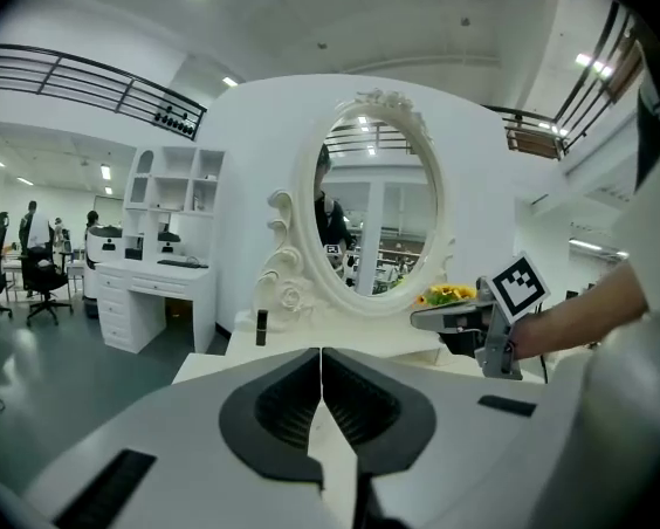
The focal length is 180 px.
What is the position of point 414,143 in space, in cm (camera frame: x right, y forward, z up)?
(30.6, 52.8, 42.9)

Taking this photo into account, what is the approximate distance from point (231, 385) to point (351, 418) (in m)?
0.063

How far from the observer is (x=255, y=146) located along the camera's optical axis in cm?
148.2

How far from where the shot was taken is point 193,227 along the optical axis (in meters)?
1.762

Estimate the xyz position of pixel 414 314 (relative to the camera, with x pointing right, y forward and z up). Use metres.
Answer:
(0.134, 0.261, -0.078)

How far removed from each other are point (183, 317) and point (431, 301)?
2.489 m

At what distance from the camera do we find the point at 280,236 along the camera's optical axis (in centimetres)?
37.5

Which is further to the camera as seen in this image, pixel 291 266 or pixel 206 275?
pixel 206 275

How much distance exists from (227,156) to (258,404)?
193.4 cm

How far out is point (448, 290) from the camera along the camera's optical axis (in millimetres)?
488

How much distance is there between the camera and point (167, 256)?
151.8cm

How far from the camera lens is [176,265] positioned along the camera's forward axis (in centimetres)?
135.3

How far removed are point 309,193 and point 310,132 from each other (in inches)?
6.15

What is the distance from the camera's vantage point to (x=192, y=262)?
1.477 meters

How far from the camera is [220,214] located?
4.851 feet

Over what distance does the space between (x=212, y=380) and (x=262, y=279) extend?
316 millimetres

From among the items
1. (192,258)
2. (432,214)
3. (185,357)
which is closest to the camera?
(432,214)

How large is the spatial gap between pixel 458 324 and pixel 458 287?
35.4 cm

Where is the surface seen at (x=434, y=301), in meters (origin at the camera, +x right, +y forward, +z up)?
(0.322, 0.499, -0.113)

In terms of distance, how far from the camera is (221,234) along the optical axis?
1.560 metres

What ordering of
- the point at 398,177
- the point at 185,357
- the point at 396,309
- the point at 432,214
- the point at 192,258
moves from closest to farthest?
the point at 396,309
the point at 432,214
the point at 185,357
the point at 192,258
the point at 398,177

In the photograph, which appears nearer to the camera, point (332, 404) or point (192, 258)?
point (332, 404)

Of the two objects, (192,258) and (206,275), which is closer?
(206,275)
